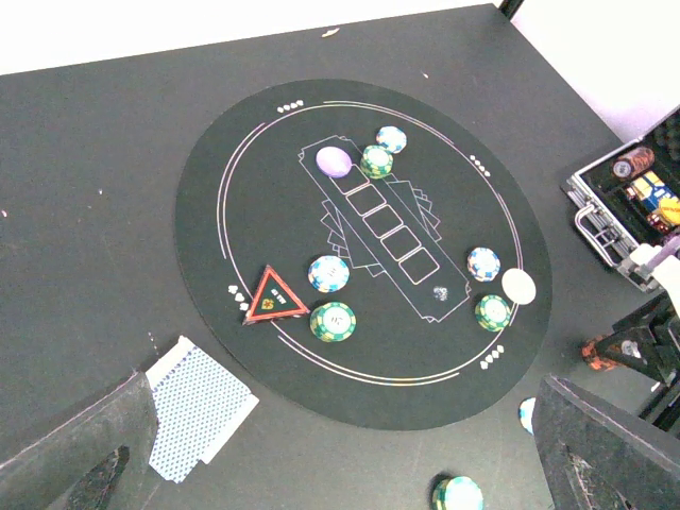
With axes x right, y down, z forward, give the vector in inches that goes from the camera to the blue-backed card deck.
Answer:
(-4.7, 4.9, 13.5)
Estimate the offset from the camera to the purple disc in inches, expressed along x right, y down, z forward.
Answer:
(-0.4, -4.8, 21.0)
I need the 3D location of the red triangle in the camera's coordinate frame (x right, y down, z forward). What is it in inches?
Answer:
(-2.6, 1.6, 16.8)
